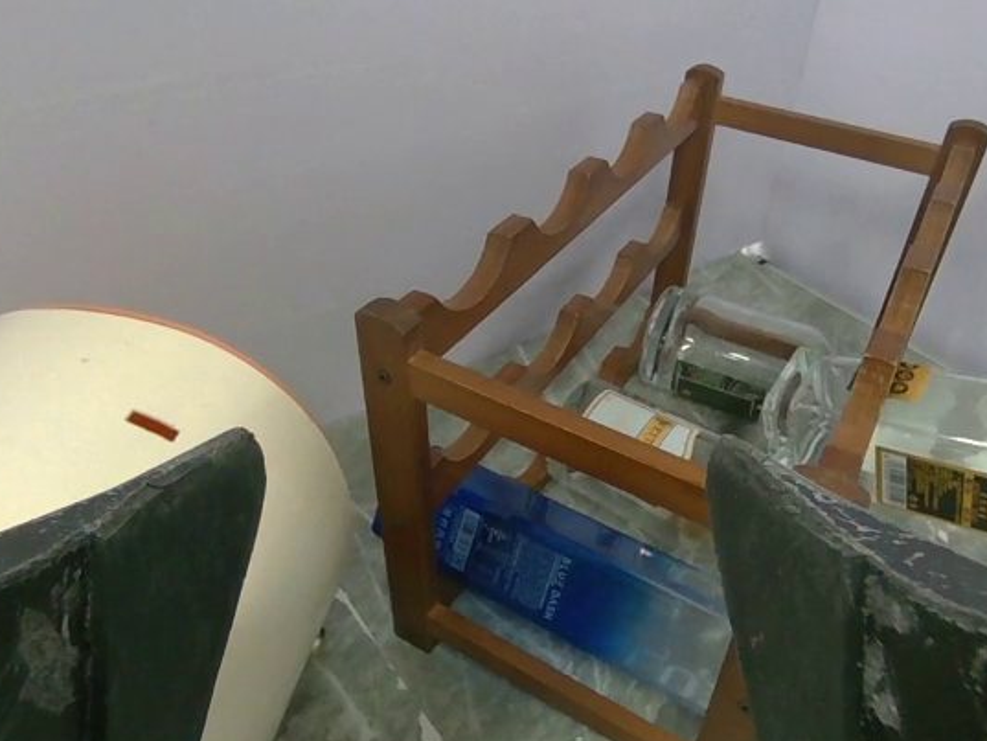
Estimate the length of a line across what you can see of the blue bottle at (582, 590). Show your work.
True span ~ 7.3 cm
Edges: (558, 635), (615, 530)
Span in the image = sqrt((615 - 558)**2 + (635 - 530)**2) = 119 px
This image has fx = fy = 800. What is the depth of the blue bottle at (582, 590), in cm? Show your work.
Depth = focal length * true span / span in the image = 800 * 7.3 / 119 = 49.1 cm
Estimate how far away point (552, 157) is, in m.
0.707
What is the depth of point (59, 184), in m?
0.481
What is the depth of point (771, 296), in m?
0.893
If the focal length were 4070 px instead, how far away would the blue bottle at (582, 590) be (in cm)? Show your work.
Depth = focal length * true span / span in the image = 4070 * 7.3 / 119 = 249.7 cm
